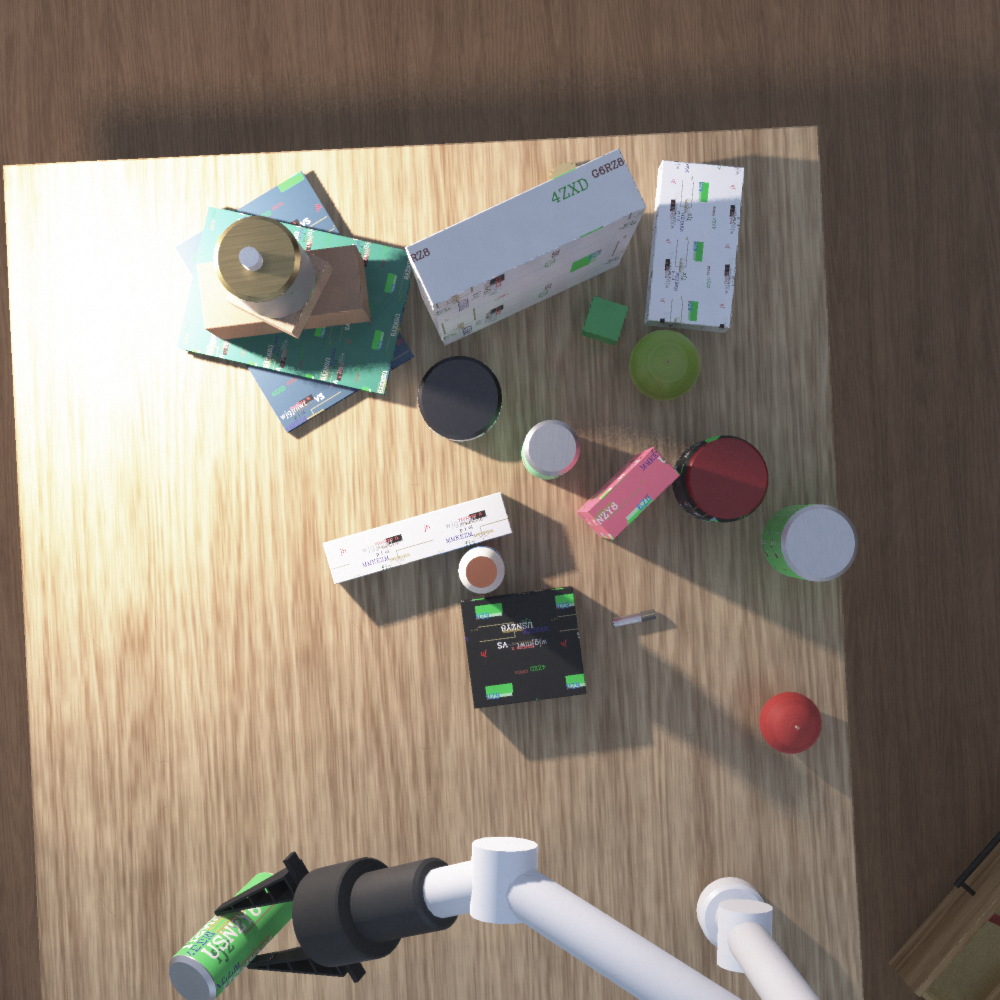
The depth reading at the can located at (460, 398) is 1.48 m.
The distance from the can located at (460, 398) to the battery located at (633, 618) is 0.28 m.
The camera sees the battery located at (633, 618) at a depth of 1.50 m.
